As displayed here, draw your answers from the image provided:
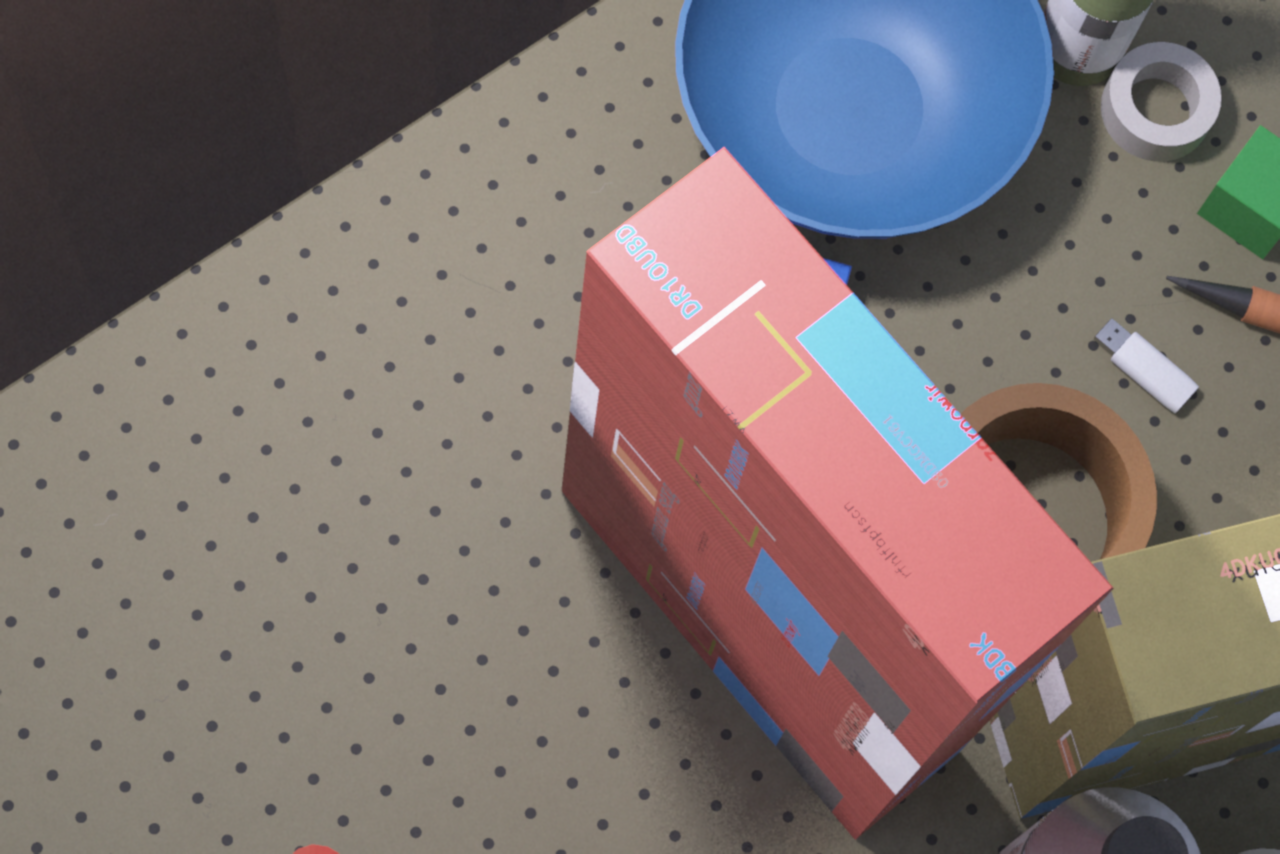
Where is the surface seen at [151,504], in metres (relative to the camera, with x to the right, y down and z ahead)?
(-0.213, 0.034, 1.210)

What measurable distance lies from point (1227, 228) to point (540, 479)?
0.336 metres

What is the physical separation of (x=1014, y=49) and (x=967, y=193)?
0.074 metres

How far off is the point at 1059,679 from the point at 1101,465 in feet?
0.573

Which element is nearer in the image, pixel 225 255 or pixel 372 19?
pixel 225 255

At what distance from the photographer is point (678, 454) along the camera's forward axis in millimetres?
1006

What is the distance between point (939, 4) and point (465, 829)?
1.428 feet

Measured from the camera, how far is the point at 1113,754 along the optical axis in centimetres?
105.1

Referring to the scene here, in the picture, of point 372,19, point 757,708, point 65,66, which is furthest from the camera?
point 372,19

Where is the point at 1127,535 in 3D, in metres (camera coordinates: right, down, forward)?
(0.208, 0.046, 1.180)

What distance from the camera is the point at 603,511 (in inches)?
46.29

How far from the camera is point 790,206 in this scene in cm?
124.0

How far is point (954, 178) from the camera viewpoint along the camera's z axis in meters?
1.255

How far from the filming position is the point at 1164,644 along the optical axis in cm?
98.9

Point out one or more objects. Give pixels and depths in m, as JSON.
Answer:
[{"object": "bowl", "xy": [868, 103], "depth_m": 1.279}]

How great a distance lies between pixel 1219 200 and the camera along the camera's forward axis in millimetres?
1252

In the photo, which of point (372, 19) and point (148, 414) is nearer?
point (148, 414)

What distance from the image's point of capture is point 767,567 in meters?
1.005
